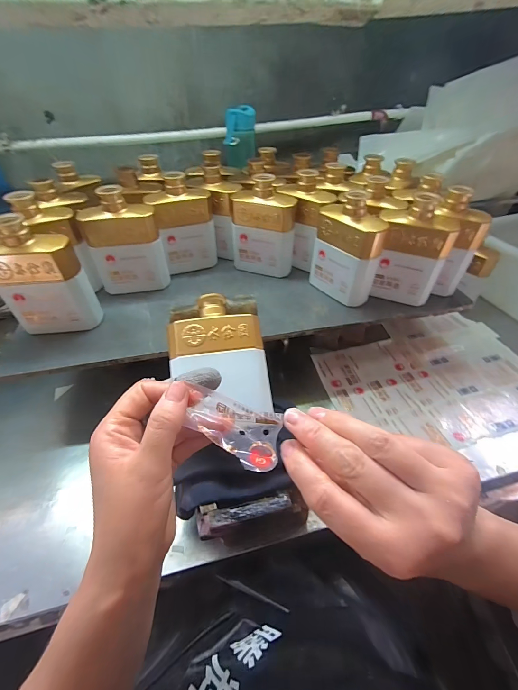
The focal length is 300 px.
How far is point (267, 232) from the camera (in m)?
0.538
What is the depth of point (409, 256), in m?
0.461
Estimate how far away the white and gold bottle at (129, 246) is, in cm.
50.6
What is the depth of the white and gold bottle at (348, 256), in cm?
49.8
